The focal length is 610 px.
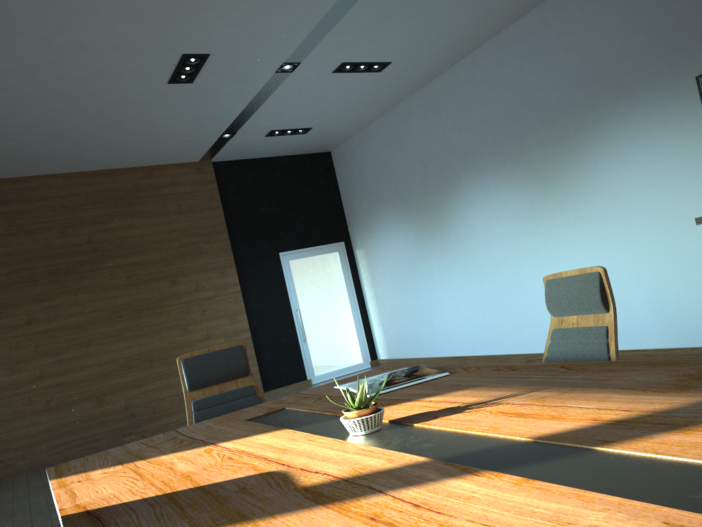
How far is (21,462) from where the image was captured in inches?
297

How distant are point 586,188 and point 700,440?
5.44 metres

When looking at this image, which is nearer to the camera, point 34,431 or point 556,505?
point 556,505

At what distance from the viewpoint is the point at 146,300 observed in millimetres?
8581

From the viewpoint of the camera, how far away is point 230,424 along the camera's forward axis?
2670 millimetres

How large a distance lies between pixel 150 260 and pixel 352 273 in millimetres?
3316

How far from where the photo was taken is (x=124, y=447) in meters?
2.68

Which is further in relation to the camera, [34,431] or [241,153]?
[241,153]

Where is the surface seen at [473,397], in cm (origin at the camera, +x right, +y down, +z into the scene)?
(42, 46, 208)

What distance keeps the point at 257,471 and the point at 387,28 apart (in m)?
5.29

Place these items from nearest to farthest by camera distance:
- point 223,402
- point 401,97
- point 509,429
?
point 509,429 → point 223,402 → point 401,97

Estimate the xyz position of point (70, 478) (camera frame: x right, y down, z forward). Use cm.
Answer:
(-105, 80, 226)

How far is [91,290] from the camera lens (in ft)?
27.1

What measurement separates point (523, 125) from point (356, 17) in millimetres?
2262

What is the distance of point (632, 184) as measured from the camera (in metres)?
5.80

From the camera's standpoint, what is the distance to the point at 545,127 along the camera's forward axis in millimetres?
6568

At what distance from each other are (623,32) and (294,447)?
17.3 ft

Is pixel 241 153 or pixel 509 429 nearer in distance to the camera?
pixel 509 429

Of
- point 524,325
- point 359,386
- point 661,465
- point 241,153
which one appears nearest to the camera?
point 661,465

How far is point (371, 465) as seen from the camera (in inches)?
60.3

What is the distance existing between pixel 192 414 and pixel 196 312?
18.9 ft

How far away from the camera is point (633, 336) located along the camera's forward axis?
6.03m

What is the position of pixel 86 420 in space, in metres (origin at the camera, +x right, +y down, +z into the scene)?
(-3.48, 2.06, 7.97)
